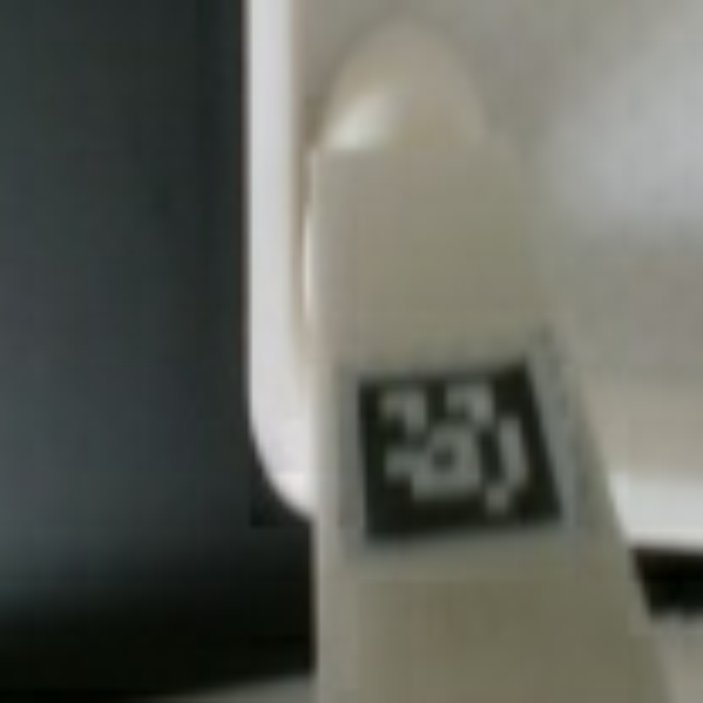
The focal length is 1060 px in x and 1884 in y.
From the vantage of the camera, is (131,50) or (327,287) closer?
(327,287)

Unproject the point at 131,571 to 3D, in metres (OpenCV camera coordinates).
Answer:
(-0.045, 0.026, 0.223)

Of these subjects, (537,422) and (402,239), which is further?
(402,239)

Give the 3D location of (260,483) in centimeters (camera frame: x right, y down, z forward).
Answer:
(-1.8, 1.5, 21.8)

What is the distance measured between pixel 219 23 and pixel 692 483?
9.7 cm

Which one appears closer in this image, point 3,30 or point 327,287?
point 327,287

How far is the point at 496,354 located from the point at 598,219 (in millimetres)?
83

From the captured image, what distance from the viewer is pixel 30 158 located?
0.671ft

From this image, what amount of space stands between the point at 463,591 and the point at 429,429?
18mm

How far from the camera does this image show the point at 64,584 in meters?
0.224

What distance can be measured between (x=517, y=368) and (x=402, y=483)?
1.9 cm

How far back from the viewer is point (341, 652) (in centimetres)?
9.4

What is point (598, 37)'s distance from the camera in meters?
0.192

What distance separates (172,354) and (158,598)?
0.031 m

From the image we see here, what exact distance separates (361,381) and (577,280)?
3.61 inches

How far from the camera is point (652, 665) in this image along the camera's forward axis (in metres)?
0.090

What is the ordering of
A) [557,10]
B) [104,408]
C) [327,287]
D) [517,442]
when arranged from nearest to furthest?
[517,442]
[327,287]
[557,10]
[104,408]

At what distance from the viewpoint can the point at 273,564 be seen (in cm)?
22.1

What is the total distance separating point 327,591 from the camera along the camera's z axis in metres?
0.100

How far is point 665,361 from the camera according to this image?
8.03 inches

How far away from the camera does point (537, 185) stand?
0.198 metres

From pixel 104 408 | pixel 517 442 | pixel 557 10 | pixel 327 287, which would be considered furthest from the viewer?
pixel 104 408

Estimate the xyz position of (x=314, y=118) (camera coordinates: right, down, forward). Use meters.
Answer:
(-0.007, -0.024, 0.195)
